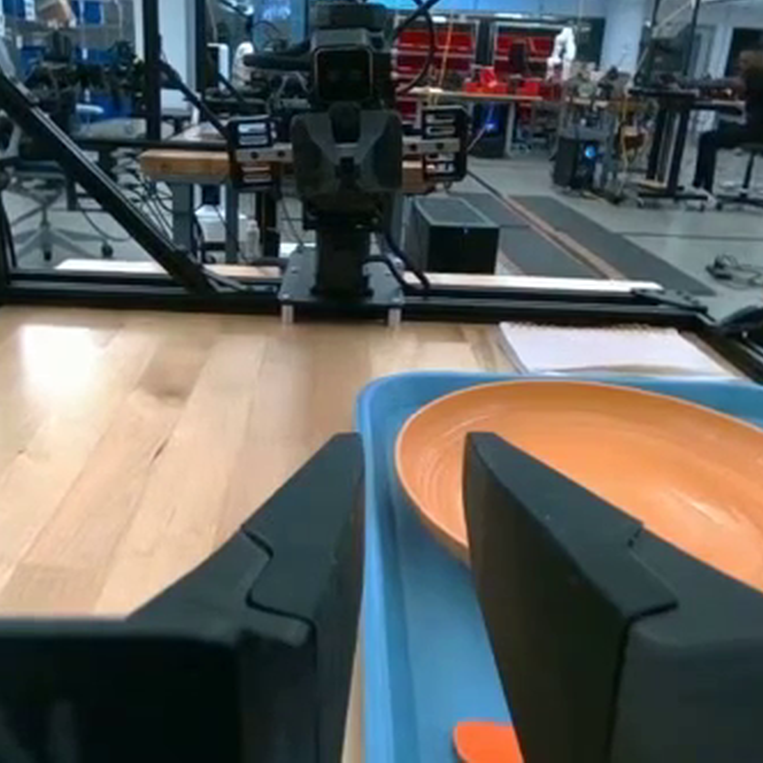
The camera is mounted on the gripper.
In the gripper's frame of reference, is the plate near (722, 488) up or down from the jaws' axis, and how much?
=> down 18.0 cm
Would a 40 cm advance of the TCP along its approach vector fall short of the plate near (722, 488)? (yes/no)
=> no
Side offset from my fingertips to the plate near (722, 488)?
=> right 21.8 cm
